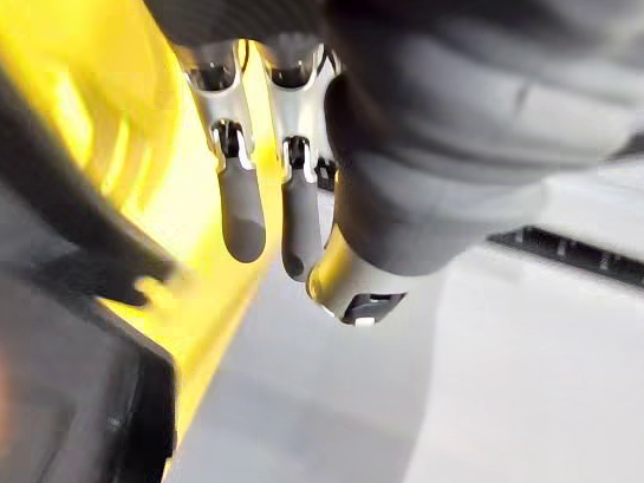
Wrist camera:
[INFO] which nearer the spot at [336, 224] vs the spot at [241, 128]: the spot at [336, 224]
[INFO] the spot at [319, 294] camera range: 11.0 cm
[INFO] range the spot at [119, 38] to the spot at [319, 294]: 12.5 cm
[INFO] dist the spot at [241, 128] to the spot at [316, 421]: 54.6 cm
